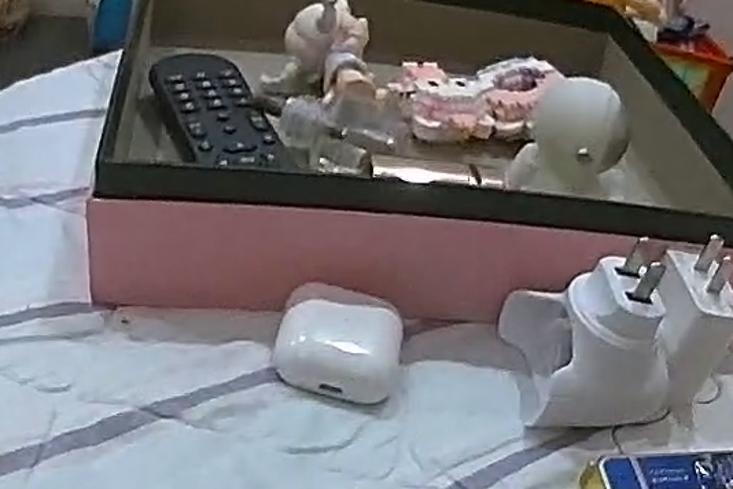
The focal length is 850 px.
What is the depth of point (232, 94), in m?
0.386
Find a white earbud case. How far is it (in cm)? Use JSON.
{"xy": [335, 342], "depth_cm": 28.2}
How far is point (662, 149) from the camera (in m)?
0.413
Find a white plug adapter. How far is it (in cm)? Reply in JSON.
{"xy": [600, 356], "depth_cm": 27.3}
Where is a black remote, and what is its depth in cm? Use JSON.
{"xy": [207, 109], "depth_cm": 37.6}
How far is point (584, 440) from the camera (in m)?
0.288
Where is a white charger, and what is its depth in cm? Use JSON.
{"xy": [710, 308], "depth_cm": 27.9}
